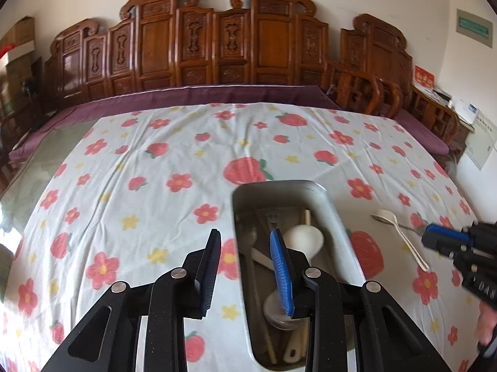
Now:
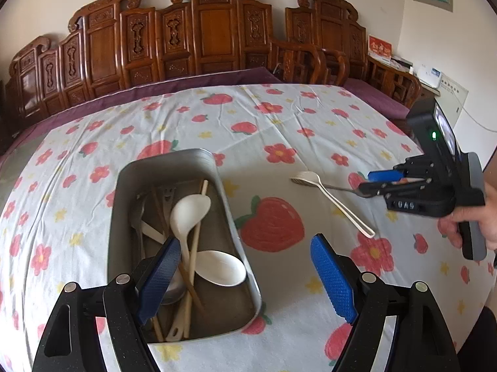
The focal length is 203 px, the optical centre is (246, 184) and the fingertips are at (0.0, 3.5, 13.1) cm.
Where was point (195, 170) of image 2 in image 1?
[299, 199]
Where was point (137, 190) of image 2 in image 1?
[236, 211]
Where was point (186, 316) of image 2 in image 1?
[305, 338]
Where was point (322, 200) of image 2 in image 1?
[395, 237]
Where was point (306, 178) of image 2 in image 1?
[386, 217]
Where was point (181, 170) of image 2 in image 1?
[285, 197]
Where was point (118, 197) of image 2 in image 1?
[231, 218]
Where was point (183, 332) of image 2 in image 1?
[301, 352]
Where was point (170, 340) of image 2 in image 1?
[288, 360]
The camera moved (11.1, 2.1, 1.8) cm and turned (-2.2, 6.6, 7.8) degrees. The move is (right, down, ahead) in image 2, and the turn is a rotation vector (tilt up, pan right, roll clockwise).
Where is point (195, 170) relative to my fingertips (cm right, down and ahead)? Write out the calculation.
In image 1: (299, 199)
Lens distortion: small
With the camera's turn undone = (299, 199) rotated by (2.2, -6.6, -7.8) degrees = (276, 185)
Disparity in x = 276 - 195 = 81 px
Pixels from centre = 276 - 246 = 30 px
Depth = (focal length * move right - pixels from centre * move ahead) / disparity = (203 * 11.1 - 30 * 1.8) / 81 = (2253.3 - 54) / 81 = 2199.3 / 81 = 27.2 cm
Right of the camera = (x - centre x) * depth / focal length = (195 - 246) * 27.2 / 203 = -6.8 cm
Down from the camera = (y - centre y) * depth / focal length = (170 - 184) * 27.2 / 203 = -1.9 cm
From the fingertips = (right, down, depth) - fingertips = (-6.8, -1.9, 27.2) - (0.0, 3.5, 13.1) = (-6.8, -5.4, 14.1) cm
Is that point where the fingertips would close? no
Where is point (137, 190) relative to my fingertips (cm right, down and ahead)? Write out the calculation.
In image 1: (236, 211)
Lens distortion: too large to triangulate
Estimated depth ~ 24.6 cm
Right of the camera ~ -14.7 cm
Down from the camera ~ 0.8 cm
From the fingertips = (right, down, depth) - fingertips = (-14.7, 0.8, 24.6) - (0.0, 3.5, 13.1) = (-14.7, -2.7, 11.5) cm
Is that point where the fingertips would close? no
